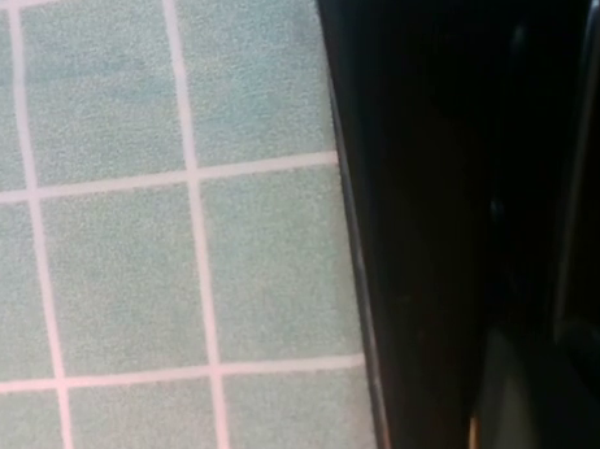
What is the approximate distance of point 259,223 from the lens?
189 millimetres

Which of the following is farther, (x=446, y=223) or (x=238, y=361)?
(x=238, y=361)

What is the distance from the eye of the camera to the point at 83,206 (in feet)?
0.633

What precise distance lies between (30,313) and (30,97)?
0.054 metres

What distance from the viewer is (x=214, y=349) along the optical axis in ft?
0.629

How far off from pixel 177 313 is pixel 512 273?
8.2cm

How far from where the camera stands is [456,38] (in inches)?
6.04

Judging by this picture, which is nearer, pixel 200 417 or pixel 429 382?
pixel 429 382

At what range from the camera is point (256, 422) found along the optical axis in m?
0.191

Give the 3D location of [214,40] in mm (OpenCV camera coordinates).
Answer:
(-20, -44, 188)

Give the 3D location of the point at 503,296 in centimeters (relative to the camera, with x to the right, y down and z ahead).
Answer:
(3.8, 1.4, 15.3)

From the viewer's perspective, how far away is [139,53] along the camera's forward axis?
0.623ft

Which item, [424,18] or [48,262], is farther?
[48,262]

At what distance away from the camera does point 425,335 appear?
154 mm

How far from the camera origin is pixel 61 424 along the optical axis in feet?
0.646

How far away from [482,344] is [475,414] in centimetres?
1.3

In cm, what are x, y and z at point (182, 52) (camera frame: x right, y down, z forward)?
(-2.8, -4.1, 18.9)

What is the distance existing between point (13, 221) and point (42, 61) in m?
0.040

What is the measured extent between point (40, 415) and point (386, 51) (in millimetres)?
124

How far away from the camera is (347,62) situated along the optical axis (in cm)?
15.7

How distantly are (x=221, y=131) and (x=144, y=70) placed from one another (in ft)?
0.079
